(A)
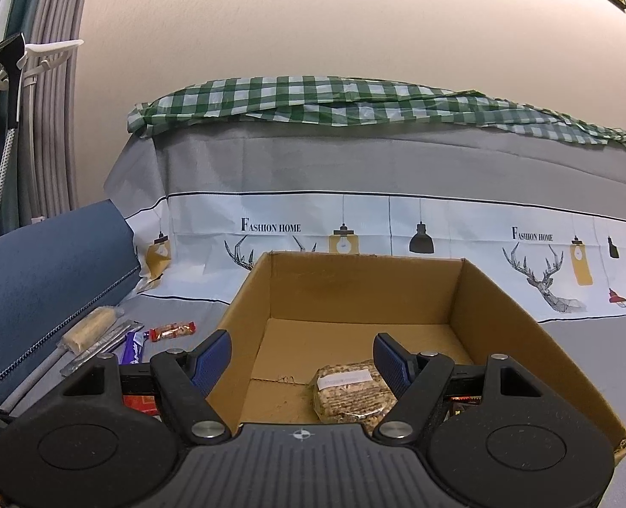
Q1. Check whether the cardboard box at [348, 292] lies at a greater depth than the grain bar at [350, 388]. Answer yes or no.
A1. yes

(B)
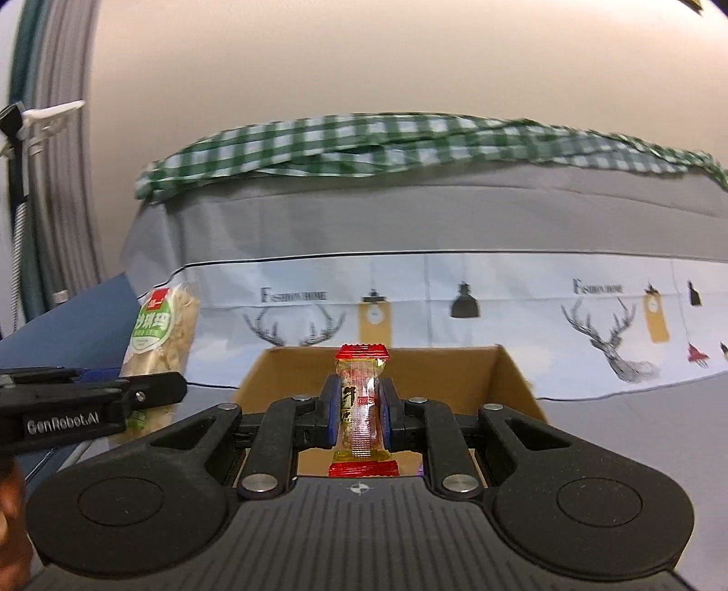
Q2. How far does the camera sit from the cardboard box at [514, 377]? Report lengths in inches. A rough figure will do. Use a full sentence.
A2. The cardboard box at [514, 377] sits 13in from the camera.

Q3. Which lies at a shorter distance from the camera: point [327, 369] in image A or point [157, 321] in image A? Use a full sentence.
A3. Point [327, 369] in image A and point [157, 321] in image A differ in depth, and the closer of them is point [327, 369] in image A.

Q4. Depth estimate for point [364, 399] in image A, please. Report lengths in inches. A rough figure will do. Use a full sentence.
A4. Point [364, 399] in image A has a depth from the camera of 11in.

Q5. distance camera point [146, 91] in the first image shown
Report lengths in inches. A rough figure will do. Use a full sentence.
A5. The distance from the camera to point [146, 91] in the first image shown is 31in.

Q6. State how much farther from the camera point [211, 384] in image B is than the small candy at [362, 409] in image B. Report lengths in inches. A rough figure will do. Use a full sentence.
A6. The offset in depth of point [211, 384] in image B relative to the small candy at [362, 409] in image B is 15in.

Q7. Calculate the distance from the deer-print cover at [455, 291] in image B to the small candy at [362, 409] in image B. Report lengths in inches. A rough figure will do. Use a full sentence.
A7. The vector from the deer-print cover at [455, 291] in image B to the small candy at [362, 409] in image B has a length of 20in.

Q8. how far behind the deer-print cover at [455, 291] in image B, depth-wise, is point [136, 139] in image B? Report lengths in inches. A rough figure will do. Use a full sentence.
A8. The difference in camera distance, point [136, 139] in image B minus the deer-print cover at [455, 291] in image B, is 6in.

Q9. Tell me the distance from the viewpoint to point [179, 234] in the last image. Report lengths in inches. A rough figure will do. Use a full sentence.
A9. The distance between the lens and point [179, 234] in the last image is 25in.

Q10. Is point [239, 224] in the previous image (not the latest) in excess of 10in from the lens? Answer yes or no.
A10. yes

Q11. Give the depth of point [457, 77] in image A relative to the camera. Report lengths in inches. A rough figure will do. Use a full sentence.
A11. The range from the camera to point [457, 77] in image A is 29in.

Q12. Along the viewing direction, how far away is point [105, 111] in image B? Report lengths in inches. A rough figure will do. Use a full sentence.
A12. The picture puts point [105, 111] in image B at a depth of 29in.

